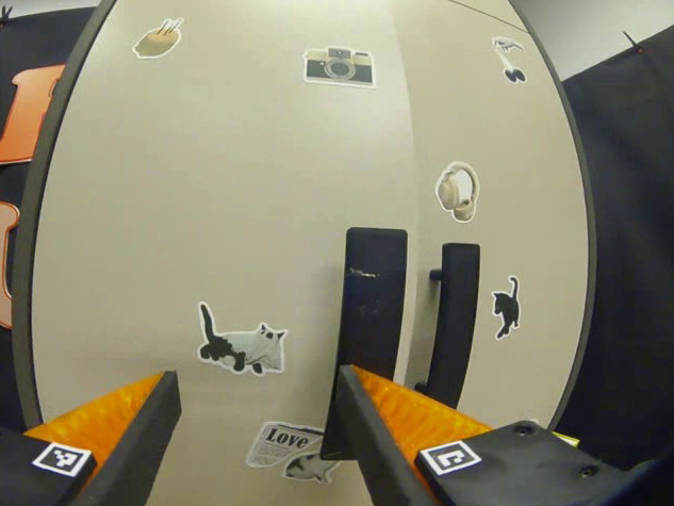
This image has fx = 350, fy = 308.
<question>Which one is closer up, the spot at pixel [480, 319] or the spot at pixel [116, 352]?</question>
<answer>spot at pixel [116, 352]</answer>
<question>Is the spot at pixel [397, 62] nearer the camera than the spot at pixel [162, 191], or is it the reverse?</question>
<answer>spot at pixel [162, 191]</answer>
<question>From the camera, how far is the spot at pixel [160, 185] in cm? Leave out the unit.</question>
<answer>19.0</answer>
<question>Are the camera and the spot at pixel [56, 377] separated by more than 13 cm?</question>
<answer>Yep</answer>
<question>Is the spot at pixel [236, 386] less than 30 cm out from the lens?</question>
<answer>Yep</answer>
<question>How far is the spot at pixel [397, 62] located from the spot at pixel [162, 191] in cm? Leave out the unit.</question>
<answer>22.5</answer>
